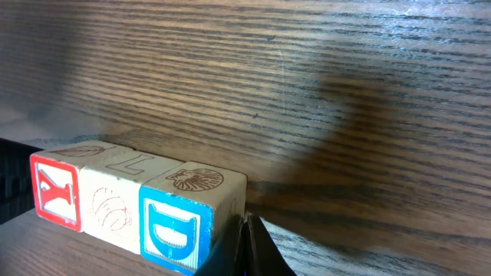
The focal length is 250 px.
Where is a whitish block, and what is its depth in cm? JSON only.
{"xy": [113, 177], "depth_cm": 9.2}
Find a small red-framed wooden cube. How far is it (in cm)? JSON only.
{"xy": [58, 163], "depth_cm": 10.3}
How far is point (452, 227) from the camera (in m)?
0.08
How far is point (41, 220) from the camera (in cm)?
17.7
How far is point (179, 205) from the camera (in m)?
0.08
